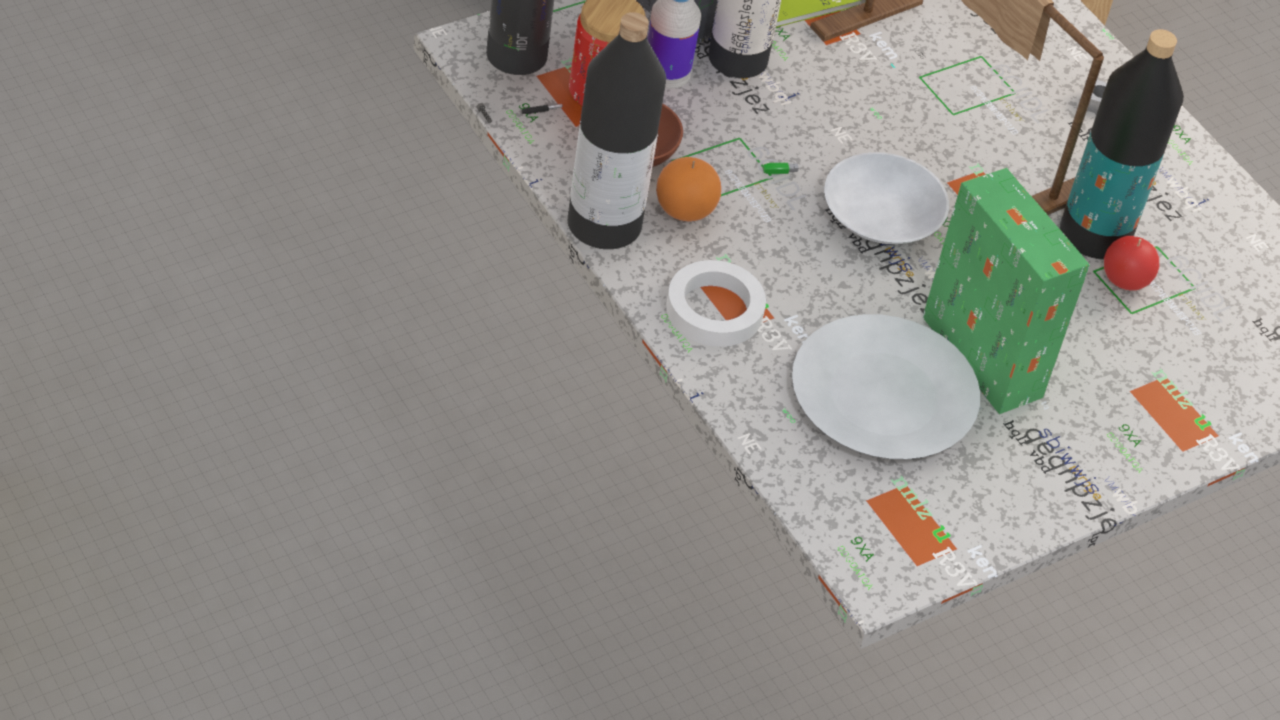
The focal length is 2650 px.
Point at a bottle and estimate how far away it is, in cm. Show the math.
Position in the image: (1124, 149)
Edges: (1091, 131), (1163, 155)
Span in the image = √((1163 - 1091)² + (155 - 131)²) = 76 px
Real span ≈ 8.6 cm
Depth = focal length · real span / span in the image = 2650 · 8.6 / 76 = 299.9 cm
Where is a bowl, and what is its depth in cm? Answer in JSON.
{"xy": [886, 198], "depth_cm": 317.0}
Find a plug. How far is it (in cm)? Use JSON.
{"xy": [780, 168], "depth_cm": 317.5}
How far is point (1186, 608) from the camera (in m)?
3.880
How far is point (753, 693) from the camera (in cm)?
369.3
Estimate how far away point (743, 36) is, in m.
3.236
